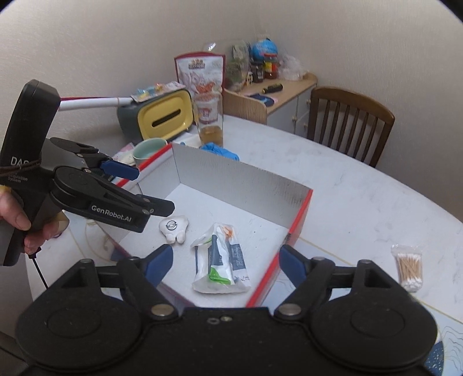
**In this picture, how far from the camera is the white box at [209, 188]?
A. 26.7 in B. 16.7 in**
B.

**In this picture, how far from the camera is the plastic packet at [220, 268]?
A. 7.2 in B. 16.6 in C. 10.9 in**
C.

